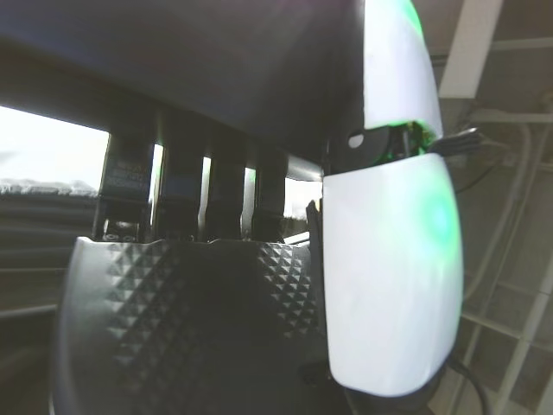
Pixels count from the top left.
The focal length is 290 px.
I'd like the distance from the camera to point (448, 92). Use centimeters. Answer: 151.4
